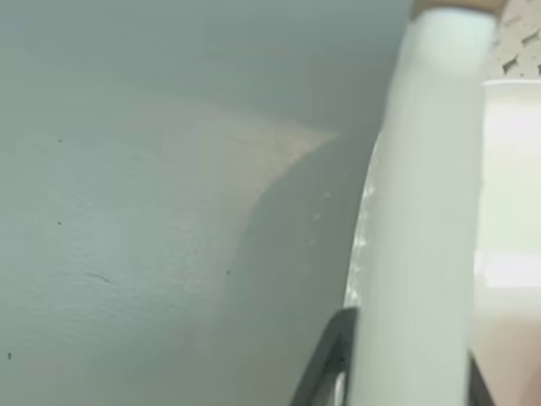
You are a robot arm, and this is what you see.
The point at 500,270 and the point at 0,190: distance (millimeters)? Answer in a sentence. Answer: The estimated distance from the point at 0,190 to the point at 500,270 is 148 millimeters.
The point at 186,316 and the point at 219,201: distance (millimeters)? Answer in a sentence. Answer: The estimated distance from the point at 219,201 to the point at 186,316 is 37 millimeters.
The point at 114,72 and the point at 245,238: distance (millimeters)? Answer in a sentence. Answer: The estimated distance from the point at 245,238 to the point at 114,72 is 60 millimeters.
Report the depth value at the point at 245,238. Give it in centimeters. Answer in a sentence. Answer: The point at 245,238 is at a depth of 21.6 centimeters.
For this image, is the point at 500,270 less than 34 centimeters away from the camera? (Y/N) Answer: Y
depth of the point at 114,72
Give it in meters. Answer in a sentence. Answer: The estimated depth of the point at 114,72 from the camera is 0.216 meters.
